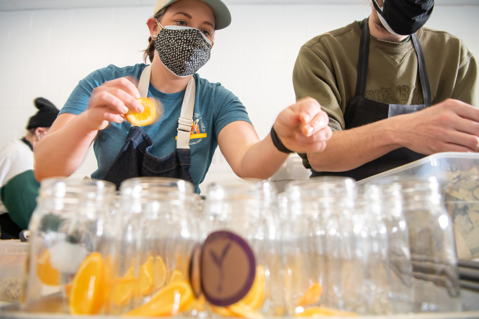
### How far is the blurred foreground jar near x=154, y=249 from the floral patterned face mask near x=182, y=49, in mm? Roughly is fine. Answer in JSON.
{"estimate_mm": 759}

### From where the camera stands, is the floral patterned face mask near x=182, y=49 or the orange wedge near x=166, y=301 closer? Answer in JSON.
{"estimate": "orange wedge"}

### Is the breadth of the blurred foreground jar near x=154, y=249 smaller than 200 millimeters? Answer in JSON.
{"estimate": true}

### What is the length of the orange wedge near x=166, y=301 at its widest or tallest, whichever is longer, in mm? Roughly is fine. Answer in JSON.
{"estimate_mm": 71}

